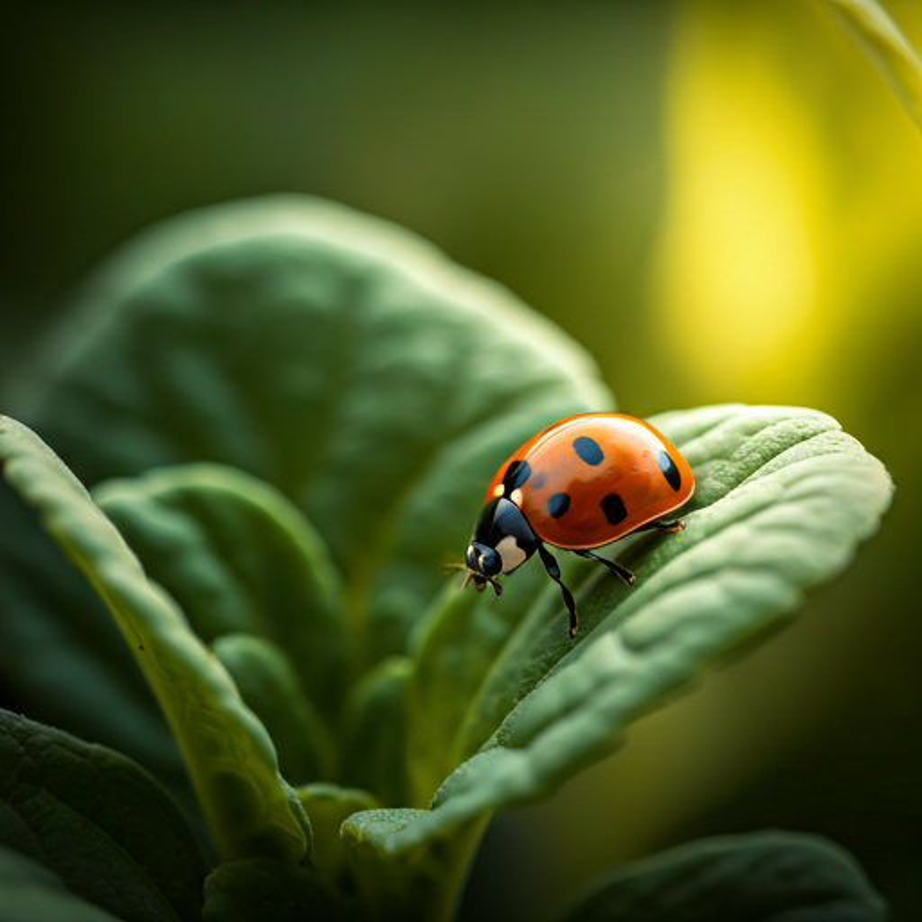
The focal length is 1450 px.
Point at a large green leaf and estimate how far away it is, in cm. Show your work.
Position in the image: (310, 380)
Edge pixels: (67, 326), (607, 407)
Size in the image = √((607 − 67)² + (407 − 326)²) = 546 px
Real size ≈ 1.8 cm
Distance = focal length × real size / size in the image = 1450 × 1.8 / 546 = 4.8 cm
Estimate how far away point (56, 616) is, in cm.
4.7
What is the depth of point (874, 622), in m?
0.051
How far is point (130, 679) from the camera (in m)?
0.046
